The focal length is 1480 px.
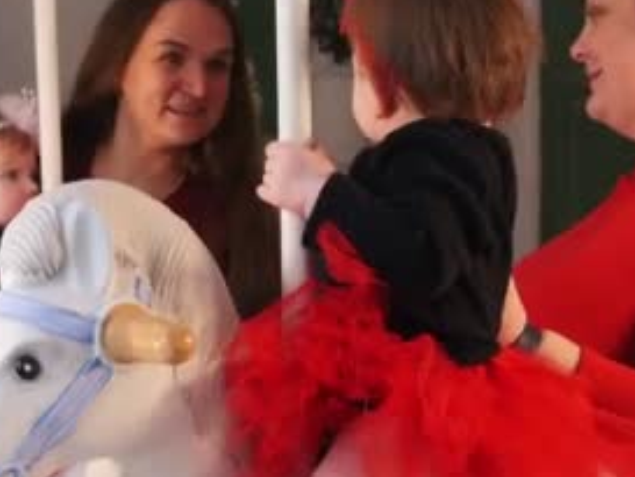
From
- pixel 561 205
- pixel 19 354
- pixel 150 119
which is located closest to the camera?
pixel 19 354

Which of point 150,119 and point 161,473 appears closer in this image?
point 161,473

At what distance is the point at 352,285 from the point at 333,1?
12.0ft

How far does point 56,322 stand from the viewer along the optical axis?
84 cm

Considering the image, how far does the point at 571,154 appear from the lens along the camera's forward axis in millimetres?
4505

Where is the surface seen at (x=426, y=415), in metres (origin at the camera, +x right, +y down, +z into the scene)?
(0.07, 0.11, 0.90)

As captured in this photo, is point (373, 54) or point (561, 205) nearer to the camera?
point (373, 54)

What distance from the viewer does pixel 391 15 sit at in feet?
3.10

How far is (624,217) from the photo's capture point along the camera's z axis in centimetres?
139

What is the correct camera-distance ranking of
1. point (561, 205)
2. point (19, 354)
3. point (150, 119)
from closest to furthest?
1. point (19, 354)
2. point (150, 119)
3. point (561, 205)

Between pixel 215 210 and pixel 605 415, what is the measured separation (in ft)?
1.63

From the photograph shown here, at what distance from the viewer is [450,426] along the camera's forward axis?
2.97 feet

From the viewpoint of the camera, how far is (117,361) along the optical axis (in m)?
0.84

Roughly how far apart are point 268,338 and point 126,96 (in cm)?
61

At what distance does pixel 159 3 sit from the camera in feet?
4.77

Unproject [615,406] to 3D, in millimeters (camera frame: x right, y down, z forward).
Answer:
(220, 124, 1109)

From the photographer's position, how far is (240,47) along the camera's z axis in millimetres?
1468

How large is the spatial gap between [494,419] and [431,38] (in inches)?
9.5

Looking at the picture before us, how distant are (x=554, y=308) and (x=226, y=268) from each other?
318 mm

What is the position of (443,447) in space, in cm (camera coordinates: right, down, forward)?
(8, 13, 91)

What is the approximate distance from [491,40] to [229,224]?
488 mm

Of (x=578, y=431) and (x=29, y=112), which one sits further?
(x=29, y=112)

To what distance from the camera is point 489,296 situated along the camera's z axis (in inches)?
36.7
